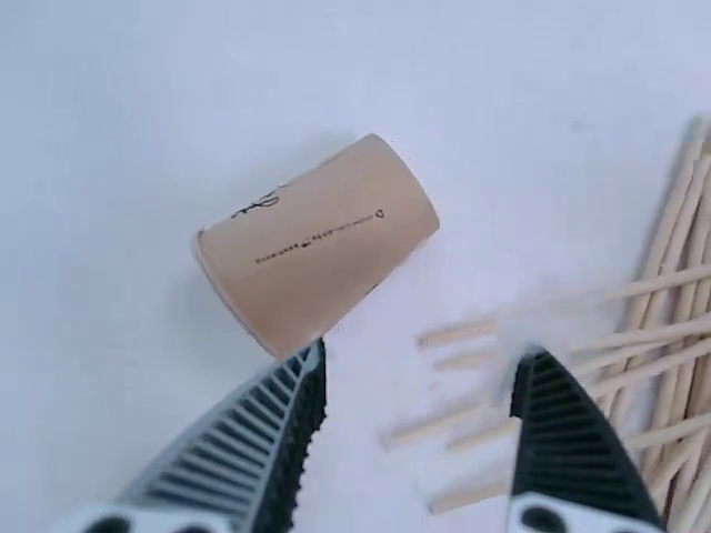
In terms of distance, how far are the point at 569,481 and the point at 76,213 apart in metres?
0.28

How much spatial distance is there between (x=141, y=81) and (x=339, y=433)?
8.36 inches

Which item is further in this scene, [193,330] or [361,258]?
[193,330]

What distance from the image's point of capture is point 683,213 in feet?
0.70

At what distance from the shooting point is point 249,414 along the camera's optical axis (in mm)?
101

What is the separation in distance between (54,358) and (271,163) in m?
0.16

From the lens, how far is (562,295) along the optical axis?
0.23 meters

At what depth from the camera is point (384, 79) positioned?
24.6 cm

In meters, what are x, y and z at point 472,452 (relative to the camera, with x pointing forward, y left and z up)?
(0.232, -0.054, -0.085)

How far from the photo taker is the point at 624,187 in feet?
0.73

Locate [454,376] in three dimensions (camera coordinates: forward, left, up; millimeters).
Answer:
(234, -46, -51)

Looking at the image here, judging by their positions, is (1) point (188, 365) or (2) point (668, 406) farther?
(1) point (188, 365)

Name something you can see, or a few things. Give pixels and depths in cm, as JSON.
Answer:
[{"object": "brown paper cup", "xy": [318, 240], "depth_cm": 18.8}]

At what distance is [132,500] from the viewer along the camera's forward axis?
8.1 cm

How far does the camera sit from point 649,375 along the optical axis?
21.4 cm

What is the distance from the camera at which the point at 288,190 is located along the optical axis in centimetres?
19.8

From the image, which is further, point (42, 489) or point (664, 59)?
point (42, 489)

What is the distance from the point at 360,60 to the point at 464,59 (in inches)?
1.99
